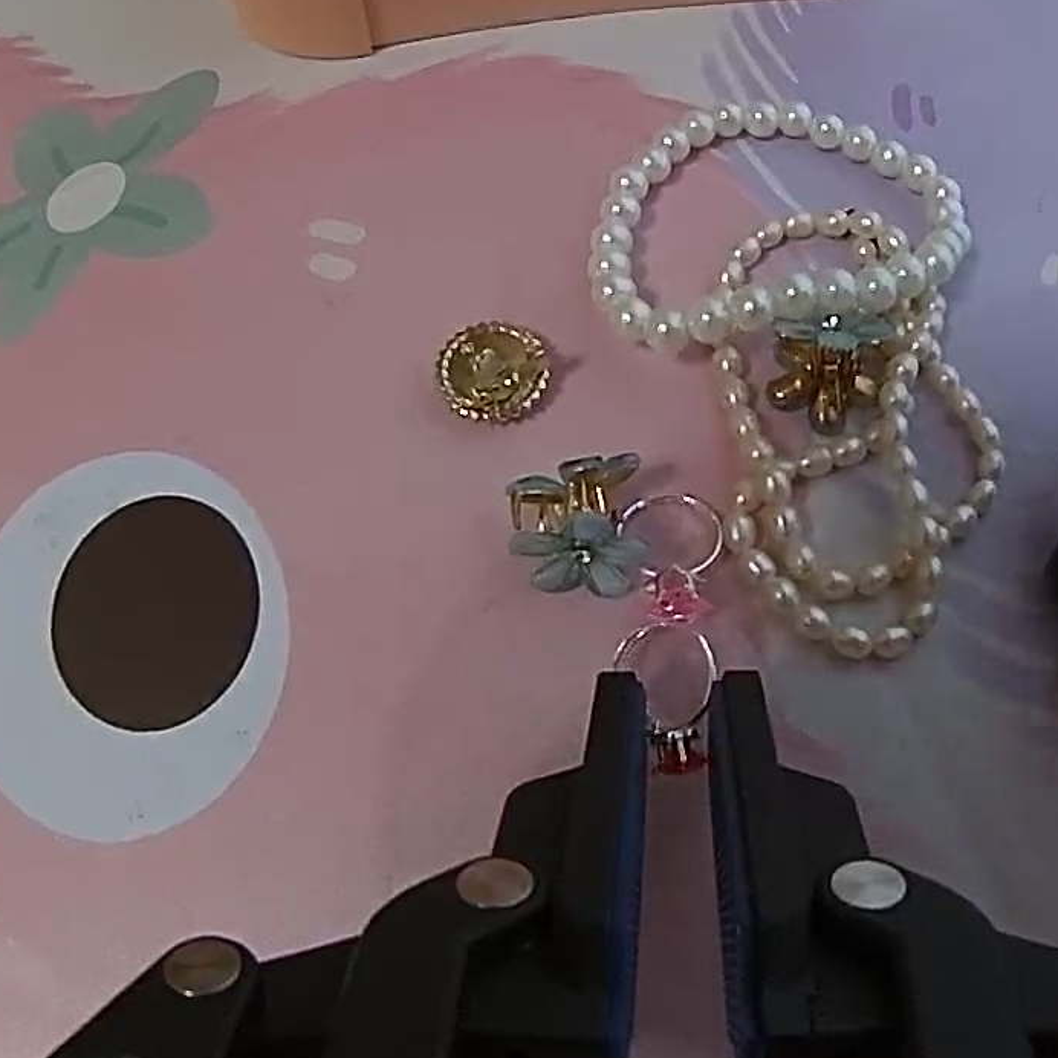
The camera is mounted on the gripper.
Does the width of the gold brooch fall short of 0.9 centimetres? Return a boolean.

false

From the blue flower clip at x=577, y=540 to the gold brooch at x=493, y=375: what is the 3D move in camera-relative left/right, up/down and forward/back?

1.6 centimetres left, 2.7 centimetres up, 1.4 centimetres forward

